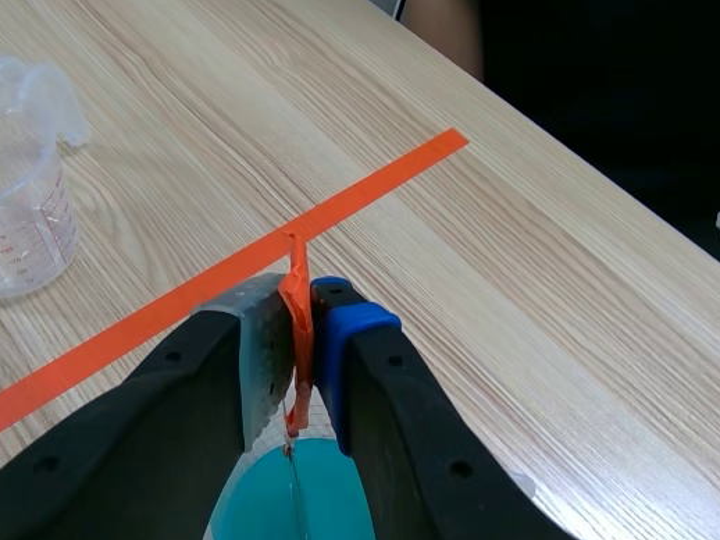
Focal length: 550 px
how far apart the spot at pixel column 128, row 464 and the spot at pixel column 24, row 10
(in metres)
=> 0.516
How far back from the lens is the spot at pixel column 684, row 298, in metres?
=> 0.372
Depth estimate for the spot at pixel column 594, row 329, please. (in metres)
=> 0.349
What's the 3D distance the spot at pixel column 136, row 95 to the spot at pixel column 334, row 340, in metres?
=> 0.378
The spot at pixel column 334, row 340 or the spot at pixel column 136, row 95, which one's closer?
=> spot at pixel column 334, row 340
Would the spot at pixel column 128, row 464 be more than 0.05 m from the camera in this shot?
=> Yes
